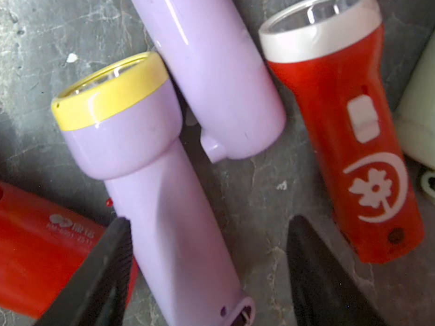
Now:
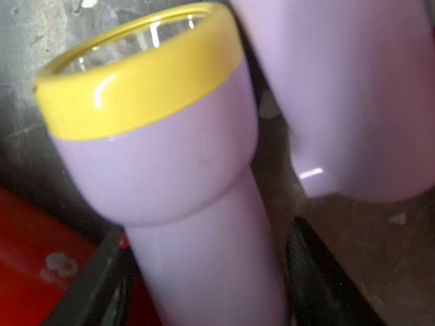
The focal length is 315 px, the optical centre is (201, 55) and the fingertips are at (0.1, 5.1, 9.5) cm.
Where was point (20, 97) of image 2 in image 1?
[21, 127]
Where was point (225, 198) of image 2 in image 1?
[167, 156]
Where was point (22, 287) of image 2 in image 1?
[33, 238]
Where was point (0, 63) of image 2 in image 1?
[7, 104]
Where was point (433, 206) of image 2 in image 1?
[301, 174]
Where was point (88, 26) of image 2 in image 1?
[71, 74]
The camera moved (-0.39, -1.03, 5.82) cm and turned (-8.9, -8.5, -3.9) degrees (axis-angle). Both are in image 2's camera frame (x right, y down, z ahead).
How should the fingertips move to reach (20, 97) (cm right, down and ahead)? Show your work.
In image 1: (21, 127)
Lens distortion: small
Without the rotation = (21, 127) rotated by (8.9, 8.5, 3.9) degrees = (79, 64)
Disparity in x = 79 - 20 = 59 px
Pixels from centre = 79 - 201 = -122 px
Depth = (focal length × move right - pixels from centre × move ahead) / disparity = (315 × (-0.39) - (-122) × 5.82) / 59 = (-122.85 - (-710.04)) / 59 = 587.19 / 59 = 10.0 cm
Right of the camera = (x - centre x) × depth / focal length = (20 - 201) × 10.0 / 315 = -5.7 cm
Down from the camera = (y - centre y) × depth / focal length = (97 - 55) × 10.0 / 315 = 1.3 cm
Offset = (right, down, depth) - fingertips = (-5.7, 1.3, 10.0) - (0.1, 5.1, 9.5) = (-5.8, -3.8, 0.5) cm
Would the fingertips close on that exact spot? no
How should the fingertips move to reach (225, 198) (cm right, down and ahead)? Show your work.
In image 1: (167, 156)
Lens distortion: small
Without the rotation = (167, 156) rotated by (8.9, 8.5, 3.9) degrees = (209, 103)
Disparity in y = 103 - 198 = -95 px
Pixels from centre = 103 - 55 = 48 px
Depth = (focal length × move down - pixels from centre × move ahead) / disparity = (315 × (-1.03) - 48 × 5.82) / (-95) = (-324.45 - 279.36) / (-95) = -603.81 / (-95) = 6.4 cm
Right of the camera ≈ 0.5 cm
Down from the camera ≈ 2.7 cm
Offset = (right, down, depth) - fingertips = (0.5, 2.7, 6.4) - (0.1, 5.1, 9.5) = (0.4, -2.4, -3.1) cm
Would the fingertips close on that exact spot? no
